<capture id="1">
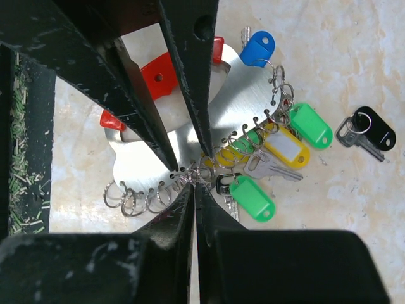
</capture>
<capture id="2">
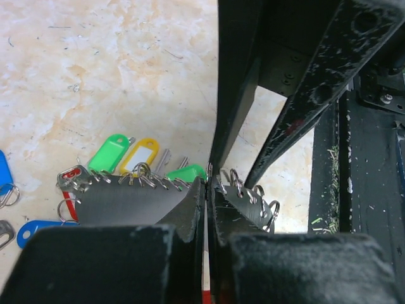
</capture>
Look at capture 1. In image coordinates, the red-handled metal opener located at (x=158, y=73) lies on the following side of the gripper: left.
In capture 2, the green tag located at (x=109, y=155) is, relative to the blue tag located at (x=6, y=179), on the right.
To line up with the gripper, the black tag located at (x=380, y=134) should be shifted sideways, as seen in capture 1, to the left.
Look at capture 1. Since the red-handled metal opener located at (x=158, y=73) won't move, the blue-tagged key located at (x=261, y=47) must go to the left in the image to meet it.
